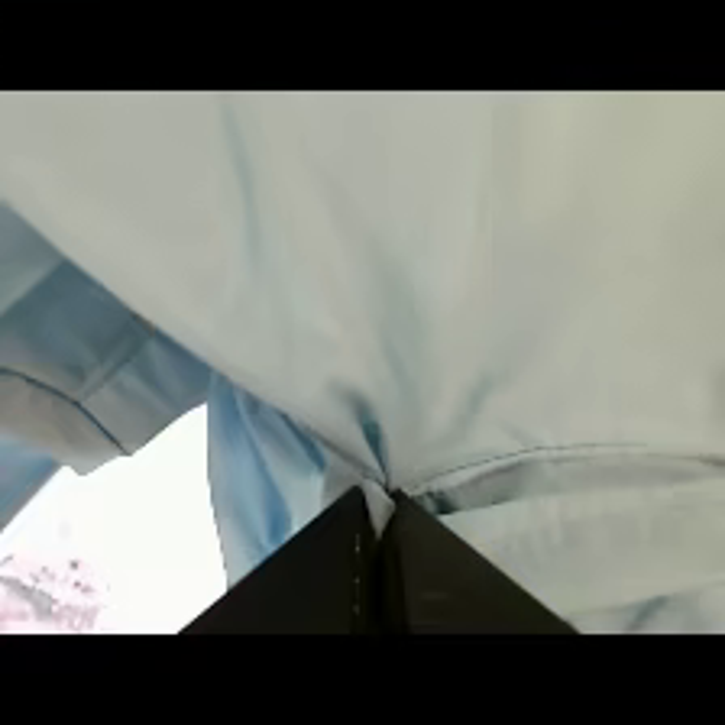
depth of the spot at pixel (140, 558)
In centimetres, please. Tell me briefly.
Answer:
It's roughly 26.0 cm from the lens.
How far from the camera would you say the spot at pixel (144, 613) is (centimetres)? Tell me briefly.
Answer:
That's 26.1 cm.
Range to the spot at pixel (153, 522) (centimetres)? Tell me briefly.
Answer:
The camera is 26.0 cm from the spot at pixel (153, 522).
